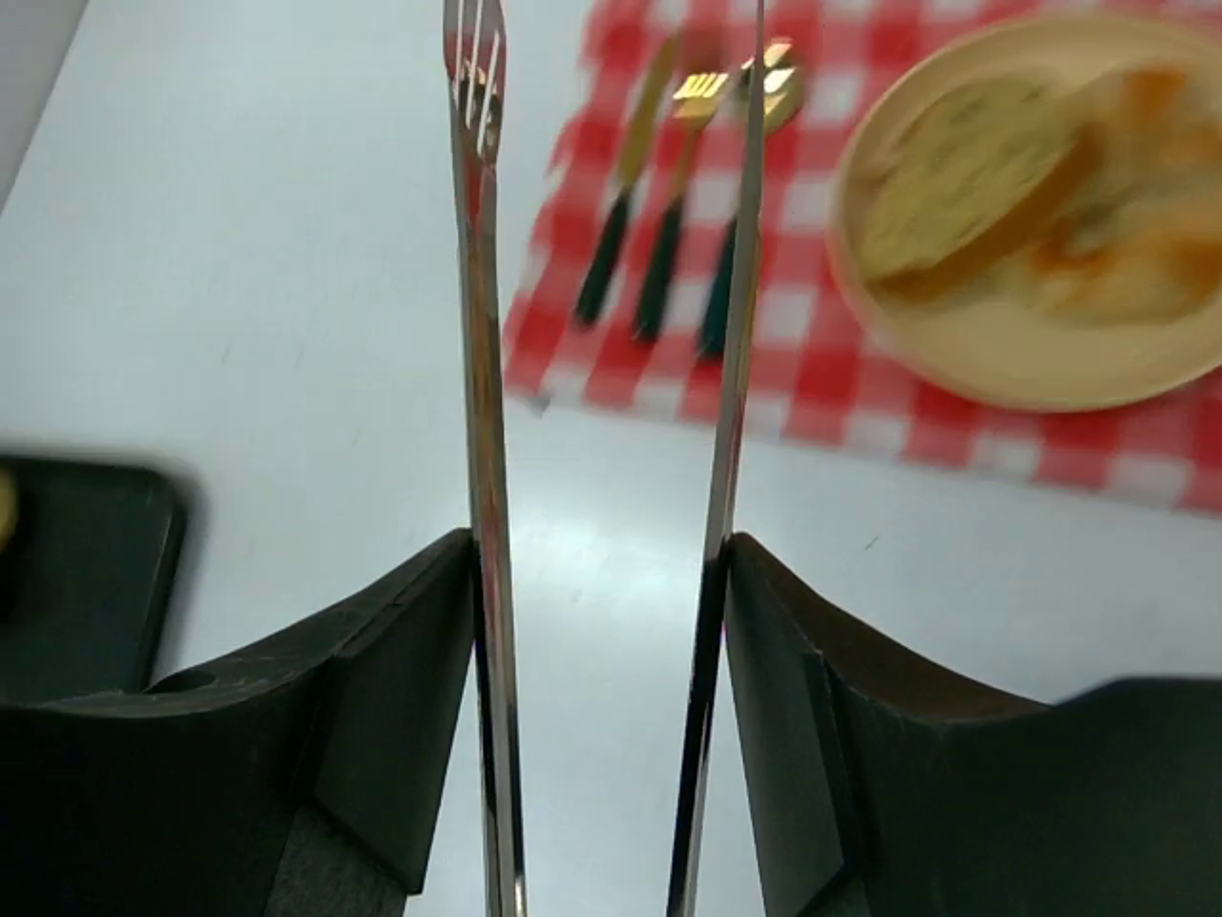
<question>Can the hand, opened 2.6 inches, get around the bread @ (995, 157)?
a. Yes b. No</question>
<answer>b</answer>
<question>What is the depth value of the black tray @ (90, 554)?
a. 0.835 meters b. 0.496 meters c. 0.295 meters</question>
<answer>b</answer>
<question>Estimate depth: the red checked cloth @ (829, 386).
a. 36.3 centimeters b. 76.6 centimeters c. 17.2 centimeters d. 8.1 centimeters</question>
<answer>a</answer>
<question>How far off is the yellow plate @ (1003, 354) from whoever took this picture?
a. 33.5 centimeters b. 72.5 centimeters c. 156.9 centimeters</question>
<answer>a</answer>
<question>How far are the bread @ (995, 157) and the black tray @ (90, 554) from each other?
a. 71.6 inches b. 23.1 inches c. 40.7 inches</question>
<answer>b</answer>
